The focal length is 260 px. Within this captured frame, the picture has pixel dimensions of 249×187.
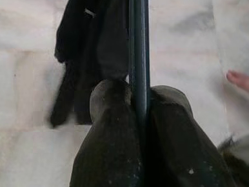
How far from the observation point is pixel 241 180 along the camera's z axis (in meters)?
0.448

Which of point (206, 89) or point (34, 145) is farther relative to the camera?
point (206, 89)

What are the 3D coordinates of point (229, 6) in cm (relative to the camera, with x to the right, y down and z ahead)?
(41.1, -34.0, 101.2)

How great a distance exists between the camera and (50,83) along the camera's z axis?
0.807 meters

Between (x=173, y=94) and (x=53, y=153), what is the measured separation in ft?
2.382

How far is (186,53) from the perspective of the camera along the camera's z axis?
0.914m

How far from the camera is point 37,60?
0.820 metres

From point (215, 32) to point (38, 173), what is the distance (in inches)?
30.17

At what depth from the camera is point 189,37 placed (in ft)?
3.074

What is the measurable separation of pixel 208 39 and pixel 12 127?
2.361ft

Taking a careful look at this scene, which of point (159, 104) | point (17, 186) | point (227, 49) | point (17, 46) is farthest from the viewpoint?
point (227, 49)

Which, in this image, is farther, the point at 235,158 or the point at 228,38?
the point at 228,38

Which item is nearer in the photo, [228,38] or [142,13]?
[142,13]

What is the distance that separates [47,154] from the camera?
29.44 inches

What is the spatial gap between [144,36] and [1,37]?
85.8 centimetres

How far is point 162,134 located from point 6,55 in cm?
84.6

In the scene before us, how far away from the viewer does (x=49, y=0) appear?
0.885 metres

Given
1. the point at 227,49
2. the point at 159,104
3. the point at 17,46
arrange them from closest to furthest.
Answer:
the point at 159,104, the point at 17,46, the point at 227,49

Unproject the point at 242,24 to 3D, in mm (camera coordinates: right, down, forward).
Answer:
(449, -262, 997)

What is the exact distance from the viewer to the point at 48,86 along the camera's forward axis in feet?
2.633

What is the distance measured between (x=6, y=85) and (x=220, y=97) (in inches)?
27.17

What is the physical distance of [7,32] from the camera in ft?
2.722

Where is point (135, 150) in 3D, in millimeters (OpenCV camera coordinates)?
(3, 13, 61)
